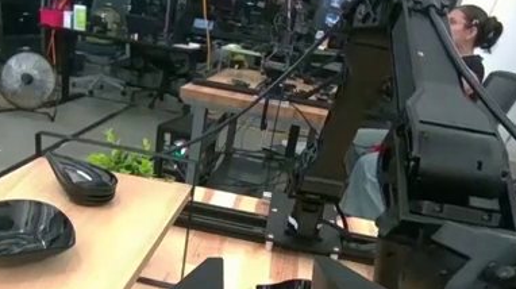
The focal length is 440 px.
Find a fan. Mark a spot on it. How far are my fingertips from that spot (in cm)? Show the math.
Where the fingertips would meet: pixel (271, 281), depth ≈ 11.0 cm
Fan: pixel (26, 80), depth ≈ 371.6 cm
Forward = object depth − fingertip depth = 371.6 − 11.0 = 360.6 cm
Right of the fingertips ≈ -175.6 cm
Down from the fingertips ≈ -108.1 cm
Total distance = √(forward² + right² + down²) = √(360.6² + (-175.6)² + (-108.1)²) = 415.4 cm
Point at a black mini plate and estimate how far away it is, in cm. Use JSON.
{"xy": [14, 231], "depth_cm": 34.3}
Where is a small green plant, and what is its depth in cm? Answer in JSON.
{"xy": [122, 161], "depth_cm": 57.7}
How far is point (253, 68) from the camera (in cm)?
286.4
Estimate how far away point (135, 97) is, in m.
4.634
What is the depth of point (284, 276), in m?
0.663
